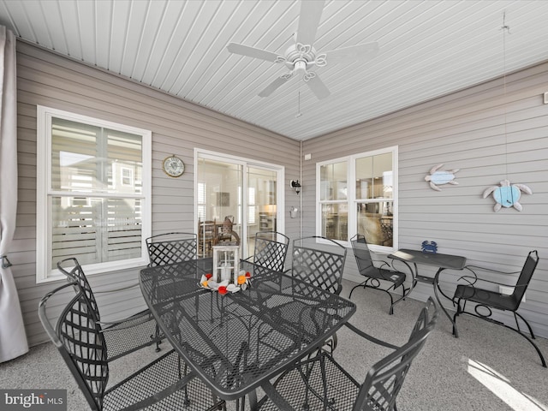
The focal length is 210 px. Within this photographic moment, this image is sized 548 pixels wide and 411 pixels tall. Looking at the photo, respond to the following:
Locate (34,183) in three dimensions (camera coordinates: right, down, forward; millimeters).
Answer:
(-2523, -230, 2254)

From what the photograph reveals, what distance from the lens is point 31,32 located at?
2.08 meters

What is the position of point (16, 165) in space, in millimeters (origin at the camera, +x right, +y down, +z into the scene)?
(-2483, -384, 2062)

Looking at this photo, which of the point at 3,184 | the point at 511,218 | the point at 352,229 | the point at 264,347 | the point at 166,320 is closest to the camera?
the point at 264,347

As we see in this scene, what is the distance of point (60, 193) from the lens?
2406 millimetres

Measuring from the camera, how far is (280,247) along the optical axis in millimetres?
2613

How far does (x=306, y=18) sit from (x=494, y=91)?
3.05 metres

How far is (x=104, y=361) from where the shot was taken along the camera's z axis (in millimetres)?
1189

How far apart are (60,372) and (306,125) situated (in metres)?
4.65

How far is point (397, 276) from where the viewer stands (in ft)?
10.2

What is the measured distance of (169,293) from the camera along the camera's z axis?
1.67 meters

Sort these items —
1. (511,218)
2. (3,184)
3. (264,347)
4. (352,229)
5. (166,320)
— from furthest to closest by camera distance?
1. (352,229)
2. (511,218)
3. (3,184)
4. (166,320)
5. (264,347)

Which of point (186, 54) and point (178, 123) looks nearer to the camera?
point (186, 54)

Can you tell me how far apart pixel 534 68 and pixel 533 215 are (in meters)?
1.74

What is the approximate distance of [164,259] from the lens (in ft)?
8.85

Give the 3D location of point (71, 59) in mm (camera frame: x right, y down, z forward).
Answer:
(-2316, -1670, 2445)

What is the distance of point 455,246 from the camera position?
3.11m

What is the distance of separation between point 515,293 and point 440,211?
128cm

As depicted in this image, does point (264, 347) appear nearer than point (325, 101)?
Yes

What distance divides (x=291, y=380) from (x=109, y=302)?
2.47 meters

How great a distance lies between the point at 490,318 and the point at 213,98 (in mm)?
4910

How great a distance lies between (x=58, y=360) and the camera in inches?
81.2

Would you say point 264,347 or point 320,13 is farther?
point 320,13
